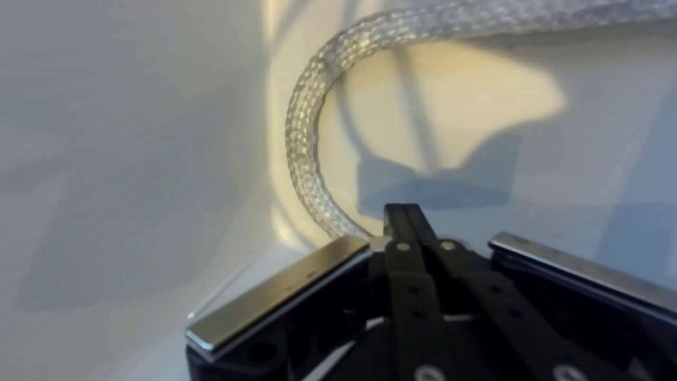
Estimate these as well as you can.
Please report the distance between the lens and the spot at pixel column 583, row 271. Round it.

about 11 centimeters

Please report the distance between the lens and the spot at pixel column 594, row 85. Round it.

about 15 centimeters

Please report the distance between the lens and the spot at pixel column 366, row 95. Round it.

about 18 centimeters

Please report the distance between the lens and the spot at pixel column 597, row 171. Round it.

about 16 centimeters

